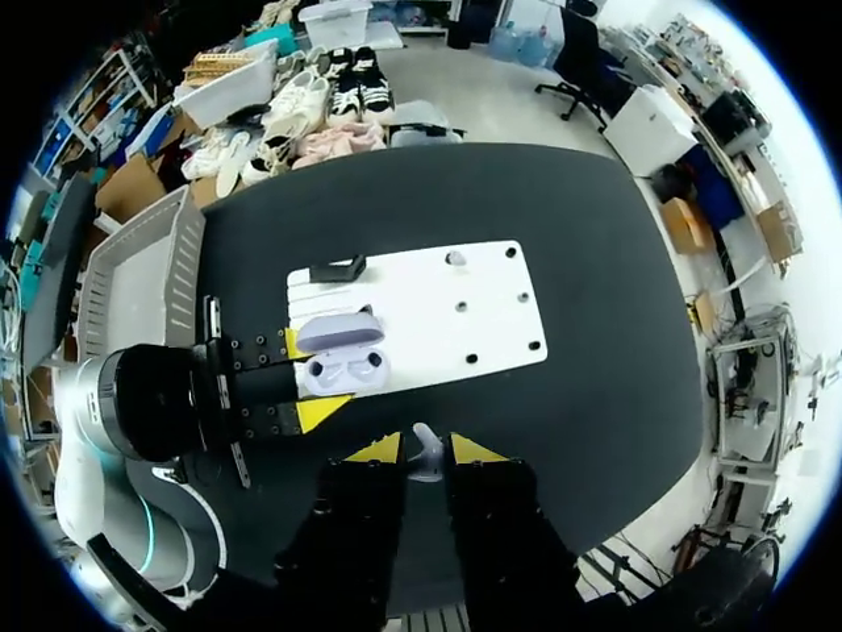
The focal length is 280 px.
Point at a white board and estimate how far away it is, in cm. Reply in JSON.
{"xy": [442, 312], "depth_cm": 31.6}
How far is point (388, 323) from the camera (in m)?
0.309
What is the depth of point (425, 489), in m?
0.291
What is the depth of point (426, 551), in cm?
27.6
